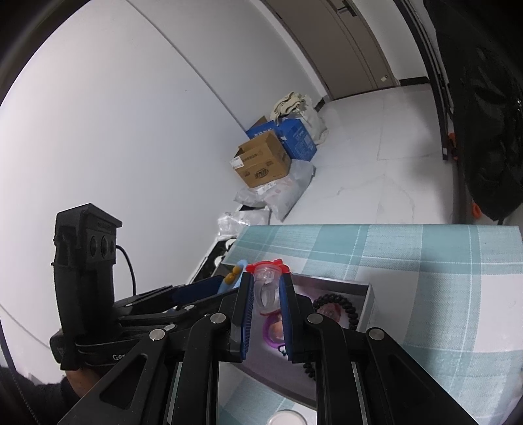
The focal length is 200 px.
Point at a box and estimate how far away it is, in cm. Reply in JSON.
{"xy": [260, 161], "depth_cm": 102.4}
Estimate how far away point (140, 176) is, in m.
0.798
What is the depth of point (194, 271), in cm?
104.0
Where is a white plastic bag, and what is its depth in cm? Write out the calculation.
Location: (231, 223)
Opposite edges: (218, 227), (268, 220)
Span in the image = sqrt((268 - 218)^2 + (227 - 220)^2) = 50 px
Actual span ≈ 27.9 cm
Distance from the camera = focal length * actual span / span in the image = 200 * 27.9 / 50 = 111.6 cm
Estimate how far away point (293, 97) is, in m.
1.119
